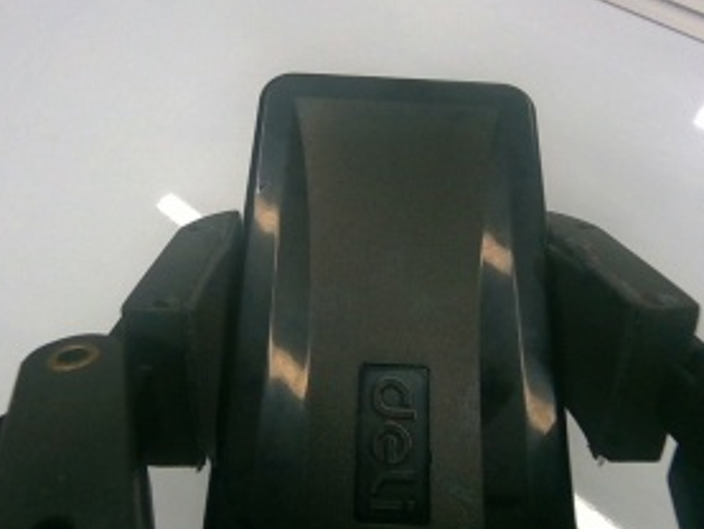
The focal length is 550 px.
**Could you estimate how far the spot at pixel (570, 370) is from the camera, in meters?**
around 0.082 meters

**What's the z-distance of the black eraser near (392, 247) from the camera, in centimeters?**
around 8.4 centimeters

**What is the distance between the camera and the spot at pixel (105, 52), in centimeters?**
around 19.6 centimeters

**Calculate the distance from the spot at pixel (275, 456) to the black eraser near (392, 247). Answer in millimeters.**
around 34 millimeters

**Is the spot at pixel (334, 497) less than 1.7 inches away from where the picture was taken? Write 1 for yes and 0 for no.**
0

